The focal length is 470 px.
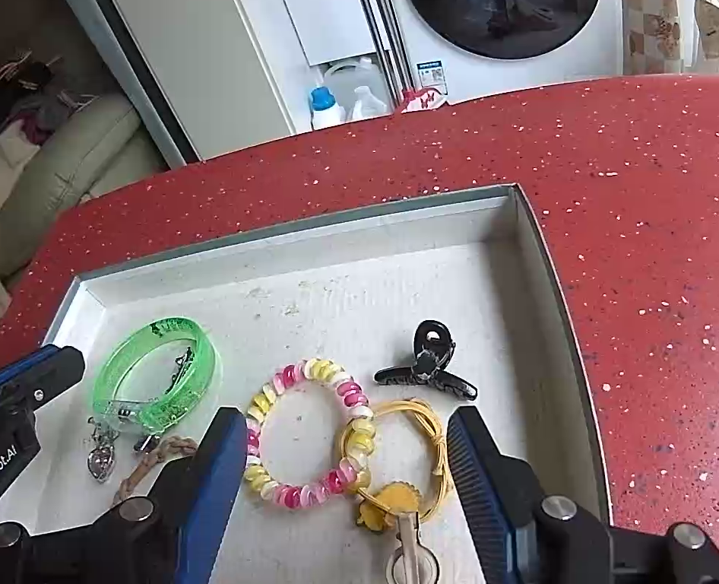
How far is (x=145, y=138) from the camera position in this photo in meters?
1.074

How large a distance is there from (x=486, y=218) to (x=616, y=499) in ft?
0.491

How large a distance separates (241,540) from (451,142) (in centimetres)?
28.2

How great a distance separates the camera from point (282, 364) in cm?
22.8

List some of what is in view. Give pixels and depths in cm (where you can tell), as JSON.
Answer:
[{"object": "yellow hair tie", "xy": [419, 444]}, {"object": "grey tray", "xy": [555, 315], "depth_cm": 17.5}]

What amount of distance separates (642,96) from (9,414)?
0.441m

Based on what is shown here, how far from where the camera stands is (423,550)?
0.151m

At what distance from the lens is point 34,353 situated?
0.616 feet

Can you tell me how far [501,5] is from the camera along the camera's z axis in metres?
0.948

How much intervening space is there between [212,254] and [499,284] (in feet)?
0.527

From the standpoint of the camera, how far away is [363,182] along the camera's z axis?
315mm

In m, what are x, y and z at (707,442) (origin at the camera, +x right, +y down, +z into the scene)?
(0.145, 0.061, 0.147)

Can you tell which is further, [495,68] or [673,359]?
[495,68]

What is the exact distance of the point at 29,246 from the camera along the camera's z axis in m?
0.811

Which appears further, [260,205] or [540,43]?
[540,43]

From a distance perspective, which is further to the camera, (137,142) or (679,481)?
(137,142)

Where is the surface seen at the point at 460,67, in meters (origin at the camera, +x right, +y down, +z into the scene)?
(0.267, -0.586, 1.103)

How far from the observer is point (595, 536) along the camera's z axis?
6.6 cm
